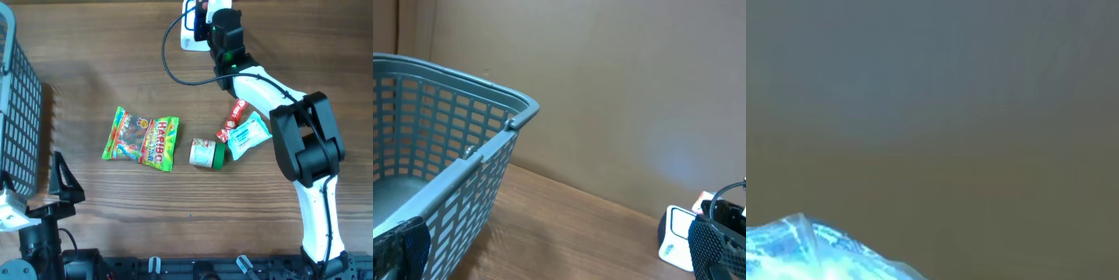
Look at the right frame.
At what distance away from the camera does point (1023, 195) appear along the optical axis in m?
0.24

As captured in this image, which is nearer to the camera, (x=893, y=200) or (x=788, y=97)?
(x=788, y=97)

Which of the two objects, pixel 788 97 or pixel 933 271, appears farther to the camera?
pixel 933 271

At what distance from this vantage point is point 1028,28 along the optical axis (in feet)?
0.65

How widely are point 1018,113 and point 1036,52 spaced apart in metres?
0.03

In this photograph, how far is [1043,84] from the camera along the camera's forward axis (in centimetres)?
21.0

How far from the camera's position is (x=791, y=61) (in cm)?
20.6

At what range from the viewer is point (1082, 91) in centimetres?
21.1

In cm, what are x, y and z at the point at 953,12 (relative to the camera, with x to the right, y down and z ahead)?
(0.6, -4.5, 19.5)

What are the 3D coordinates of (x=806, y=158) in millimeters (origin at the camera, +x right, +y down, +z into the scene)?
(-57, 8, 232)

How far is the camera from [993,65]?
206 mm

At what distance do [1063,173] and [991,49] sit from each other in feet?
0.21

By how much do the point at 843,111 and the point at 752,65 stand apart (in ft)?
0.14

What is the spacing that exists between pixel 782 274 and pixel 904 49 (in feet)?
0.45

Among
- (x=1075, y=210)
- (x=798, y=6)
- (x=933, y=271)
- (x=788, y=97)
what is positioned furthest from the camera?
(x=933, y=271)

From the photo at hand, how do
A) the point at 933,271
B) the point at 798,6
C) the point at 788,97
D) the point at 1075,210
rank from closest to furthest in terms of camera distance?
the point at 798,6
the point at 788,97
the point at 1075,210
the point at 933,271

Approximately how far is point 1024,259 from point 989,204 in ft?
0.12

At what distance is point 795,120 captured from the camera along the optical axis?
0.726 feet

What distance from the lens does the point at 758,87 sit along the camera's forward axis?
0.698 feet

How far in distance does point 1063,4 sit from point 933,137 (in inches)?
2.71

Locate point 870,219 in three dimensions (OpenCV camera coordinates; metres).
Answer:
(-0.030, 0.038, 0.251)

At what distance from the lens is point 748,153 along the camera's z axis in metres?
0.23
